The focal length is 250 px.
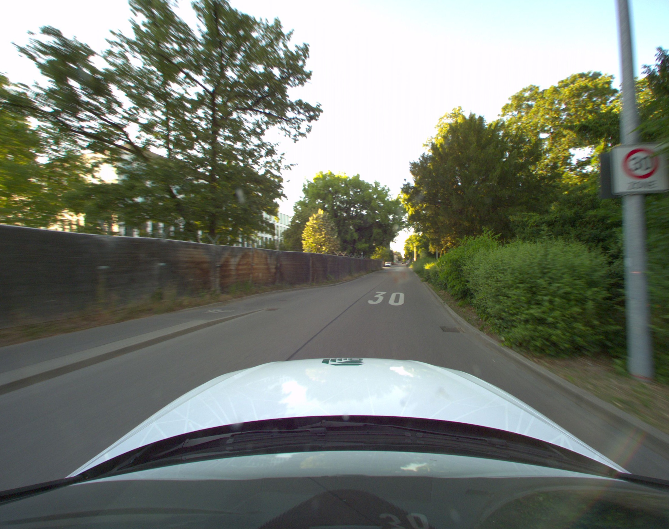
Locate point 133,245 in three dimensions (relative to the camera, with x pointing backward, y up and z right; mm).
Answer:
(-7530, 511, -6179)

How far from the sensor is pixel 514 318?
451 centimetres

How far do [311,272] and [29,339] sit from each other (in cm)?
1275

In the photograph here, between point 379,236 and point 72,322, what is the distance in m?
36.5

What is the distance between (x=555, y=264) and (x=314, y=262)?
1423 cm

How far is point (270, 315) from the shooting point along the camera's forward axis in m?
7.70

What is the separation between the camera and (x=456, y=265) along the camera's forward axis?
9727 millimetres

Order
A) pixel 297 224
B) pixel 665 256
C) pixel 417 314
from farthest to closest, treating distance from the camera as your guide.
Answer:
pixel 297 224 → pixel 417 314 → pixel 665 256

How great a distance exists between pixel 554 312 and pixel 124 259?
10.1 metres

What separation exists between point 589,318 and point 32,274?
10.6m

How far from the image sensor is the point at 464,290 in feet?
30.1

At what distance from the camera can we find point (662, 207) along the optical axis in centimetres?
326

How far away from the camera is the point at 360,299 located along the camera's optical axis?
10.4 metres

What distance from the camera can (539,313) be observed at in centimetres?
396

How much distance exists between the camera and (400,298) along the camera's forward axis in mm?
10969

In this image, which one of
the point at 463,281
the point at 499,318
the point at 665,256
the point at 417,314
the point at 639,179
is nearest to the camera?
the point at 639,179

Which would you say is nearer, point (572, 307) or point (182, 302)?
point (572, 307)

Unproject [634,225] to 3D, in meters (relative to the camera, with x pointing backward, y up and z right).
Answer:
(-3.90, 0.57, 4.60)

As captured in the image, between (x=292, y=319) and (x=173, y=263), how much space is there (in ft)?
16.3

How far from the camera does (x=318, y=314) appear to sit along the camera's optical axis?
7559mm

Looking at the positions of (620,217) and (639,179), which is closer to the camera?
(639,179)

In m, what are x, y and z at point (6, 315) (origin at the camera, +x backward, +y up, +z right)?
(-5.02, -1.03, -6.67)

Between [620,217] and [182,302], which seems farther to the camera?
[182,302]
